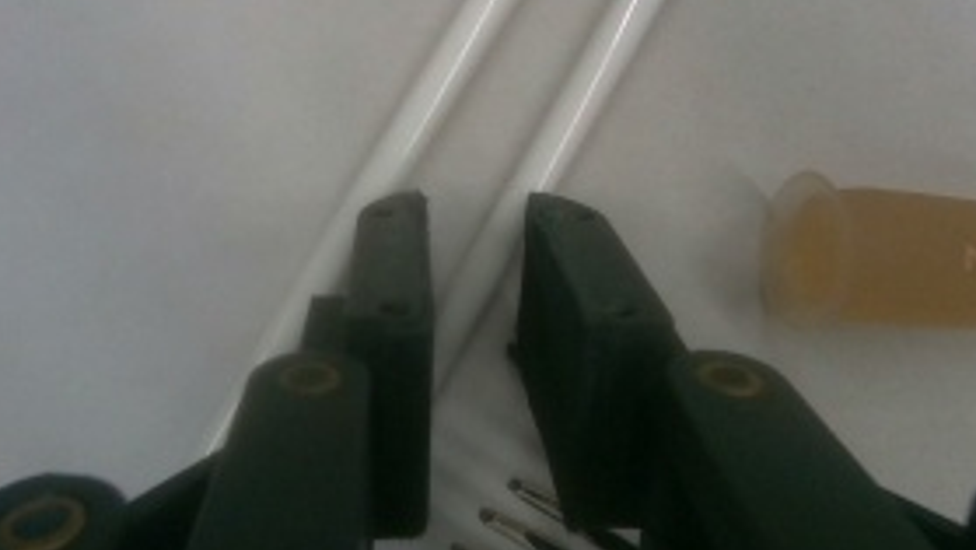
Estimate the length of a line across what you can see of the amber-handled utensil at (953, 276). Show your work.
True size ≈ 1.6 cm
Edge pixels: (952, 328), (956, 202)
Size in pixels = √((956 - 952)² + (328 - 202)²) = 126 px
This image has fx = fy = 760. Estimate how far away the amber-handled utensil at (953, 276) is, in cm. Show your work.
Depth = focal length × true size / size in pixels = 760 × 1.6 / 126 = 9.7 cm
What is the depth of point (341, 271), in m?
0.113
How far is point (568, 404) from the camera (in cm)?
7.4
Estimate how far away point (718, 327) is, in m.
0.111
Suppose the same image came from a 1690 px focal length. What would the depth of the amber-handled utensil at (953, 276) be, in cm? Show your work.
Depth = focal length × true size / size in pixels = 1690 × 1.6 / 126 = 21.5 cm
